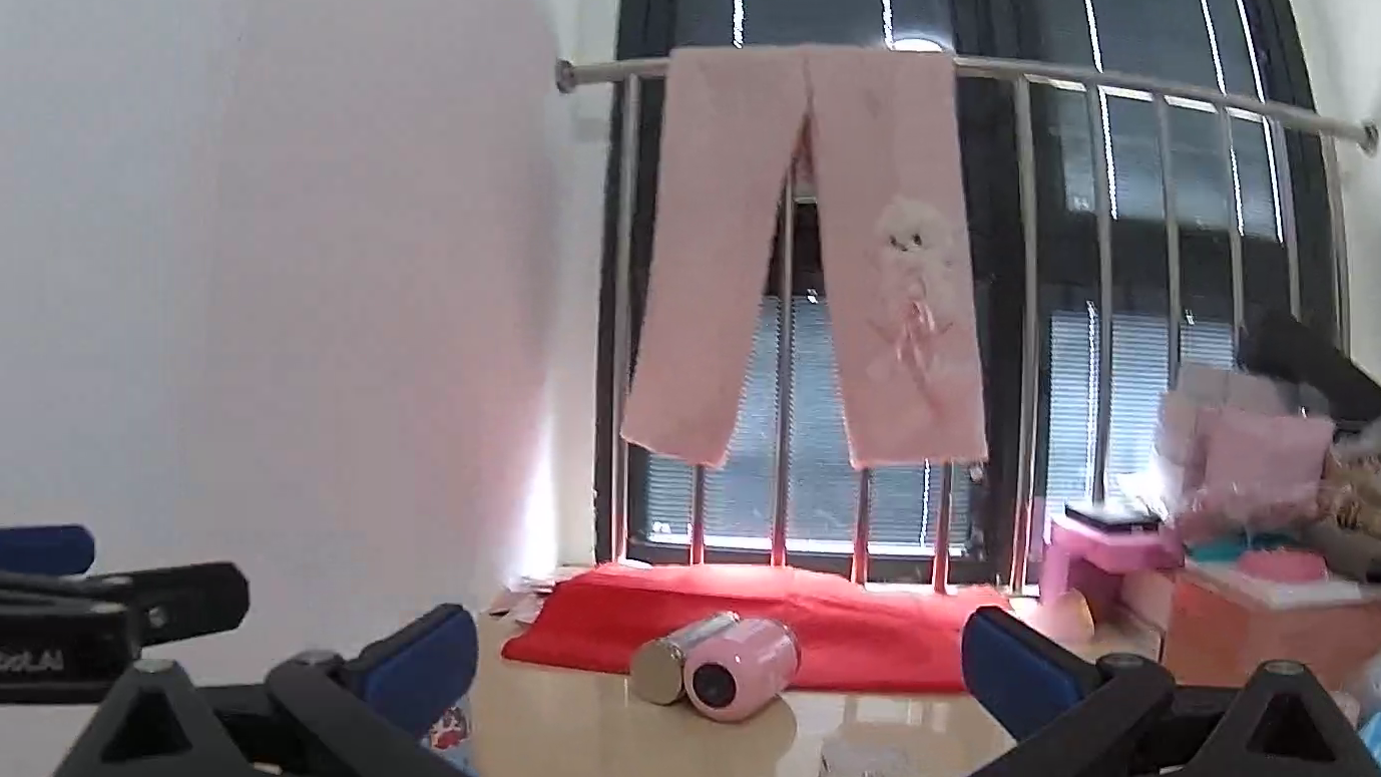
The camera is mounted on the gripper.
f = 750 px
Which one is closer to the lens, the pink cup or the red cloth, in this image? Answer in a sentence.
The pink cup is nearer.

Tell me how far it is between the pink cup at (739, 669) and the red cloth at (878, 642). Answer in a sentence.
It's about 284 mm.

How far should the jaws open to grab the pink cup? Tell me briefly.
Somewhere near 80 mm.

